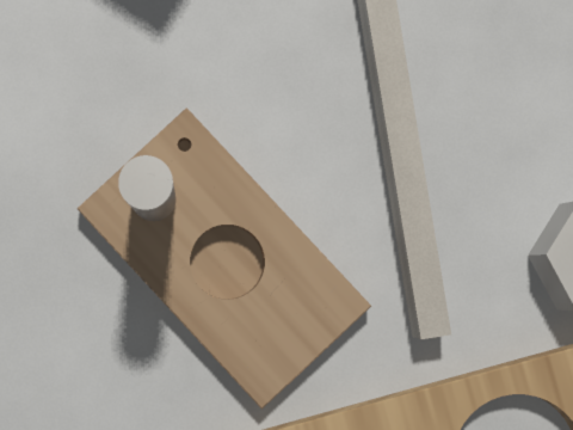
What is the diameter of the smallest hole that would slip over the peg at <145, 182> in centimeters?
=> 1.6 centimetres.
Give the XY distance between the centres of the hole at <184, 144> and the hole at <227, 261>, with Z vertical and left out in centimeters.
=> 4.4 centimetres.
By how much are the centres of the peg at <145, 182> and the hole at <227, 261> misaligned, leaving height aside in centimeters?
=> 3.4 centimetres.
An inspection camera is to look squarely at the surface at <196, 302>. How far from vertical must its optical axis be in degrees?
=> 0 degrees.
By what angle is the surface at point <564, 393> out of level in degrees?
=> 0 degrees.
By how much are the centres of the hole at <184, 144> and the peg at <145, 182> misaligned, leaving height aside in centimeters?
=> 2.2 centimetres.
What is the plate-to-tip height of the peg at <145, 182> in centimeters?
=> 6.9 centimetres.
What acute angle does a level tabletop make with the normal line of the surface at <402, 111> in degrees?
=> 90 degrees.
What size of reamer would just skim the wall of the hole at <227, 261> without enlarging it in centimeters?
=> 2.7 centimetres.
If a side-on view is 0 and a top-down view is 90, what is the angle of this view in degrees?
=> 84 degrees.
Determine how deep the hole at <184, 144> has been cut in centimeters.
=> 0.8 centimetres.
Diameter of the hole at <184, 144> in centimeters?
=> 0.5 centimetres.
